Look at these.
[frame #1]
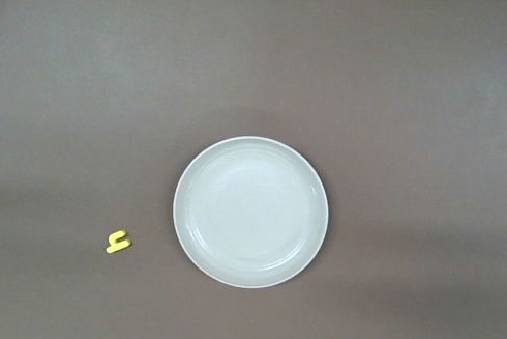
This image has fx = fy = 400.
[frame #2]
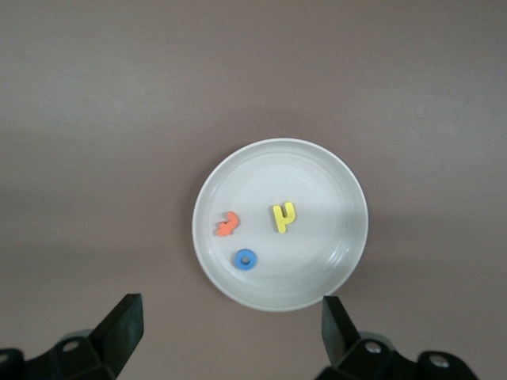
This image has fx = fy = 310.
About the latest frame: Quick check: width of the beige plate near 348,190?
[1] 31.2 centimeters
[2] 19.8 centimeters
[2]
